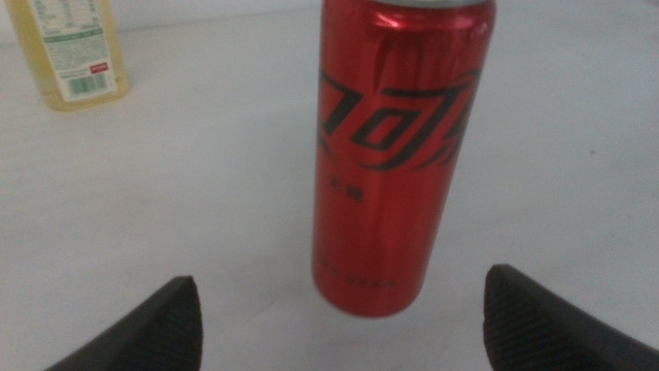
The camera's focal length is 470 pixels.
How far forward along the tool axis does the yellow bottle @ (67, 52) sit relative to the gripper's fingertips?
24.3 centimeters along the approach axis.
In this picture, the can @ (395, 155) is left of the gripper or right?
I'd say right.
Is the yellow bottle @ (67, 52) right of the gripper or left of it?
left
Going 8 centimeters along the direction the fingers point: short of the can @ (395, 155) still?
No
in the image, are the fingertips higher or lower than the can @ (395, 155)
The fingertips are lower in the image.
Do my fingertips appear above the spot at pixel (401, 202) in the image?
No.
